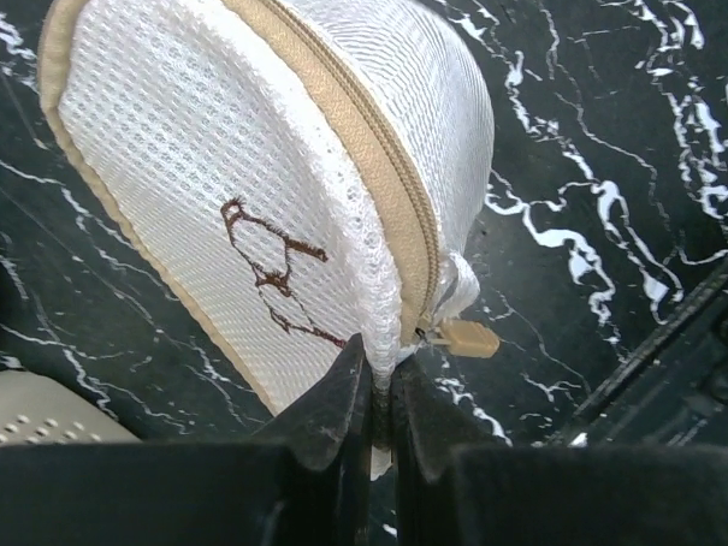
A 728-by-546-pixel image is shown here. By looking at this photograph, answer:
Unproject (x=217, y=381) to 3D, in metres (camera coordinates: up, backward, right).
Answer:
(-0.065, -0.315, -0.087)

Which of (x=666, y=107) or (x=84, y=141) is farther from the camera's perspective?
(x=666, y=107)

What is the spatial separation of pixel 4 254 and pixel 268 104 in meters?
0.256

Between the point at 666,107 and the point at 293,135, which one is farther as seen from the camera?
the point at 666,107

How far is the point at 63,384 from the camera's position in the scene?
30.3 cm

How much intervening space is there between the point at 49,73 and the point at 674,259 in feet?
1.197

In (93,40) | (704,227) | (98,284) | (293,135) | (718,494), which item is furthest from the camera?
(704,227)

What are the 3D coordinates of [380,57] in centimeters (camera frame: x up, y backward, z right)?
(4.9, -11.8, 0.4)

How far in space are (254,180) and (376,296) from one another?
0.135 feet

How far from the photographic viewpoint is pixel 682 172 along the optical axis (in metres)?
0.339

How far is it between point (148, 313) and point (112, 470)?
291 mm

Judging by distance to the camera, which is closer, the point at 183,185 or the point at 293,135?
the point at 293,135

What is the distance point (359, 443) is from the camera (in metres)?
0.072

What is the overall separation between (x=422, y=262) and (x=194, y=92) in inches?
2.50

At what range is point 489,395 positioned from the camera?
342mm

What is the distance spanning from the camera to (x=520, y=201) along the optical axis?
0.326 m

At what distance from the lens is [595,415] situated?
0.357 metres

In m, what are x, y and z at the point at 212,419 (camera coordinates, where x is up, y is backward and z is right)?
(-0.088, -0.317, -0.091)

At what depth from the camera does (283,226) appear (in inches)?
4.87

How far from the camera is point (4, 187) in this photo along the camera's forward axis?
28.3 cm

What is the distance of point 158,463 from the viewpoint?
1.31 inches

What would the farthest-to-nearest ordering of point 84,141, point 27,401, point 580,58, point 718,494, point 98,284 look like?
point 580,58 → point 98,284 → point 27,401 → point 84,141 → point 718,494

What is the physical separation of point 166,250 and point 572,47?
0.279 metres
